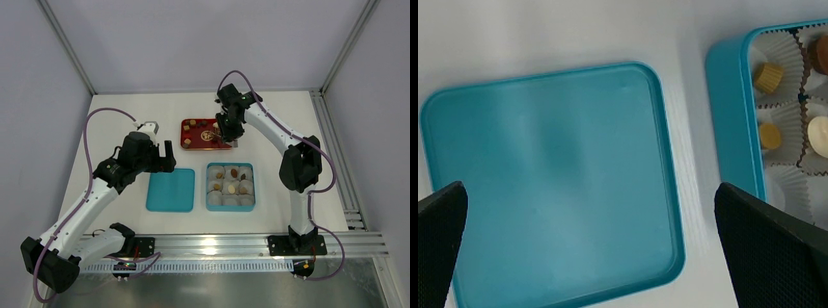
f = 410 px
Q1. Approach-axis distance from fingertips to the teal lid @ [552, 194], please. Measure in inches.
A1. 3.7 inches

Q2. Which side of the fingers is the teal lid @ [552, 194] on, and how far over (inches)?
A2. Left 1.3 inches

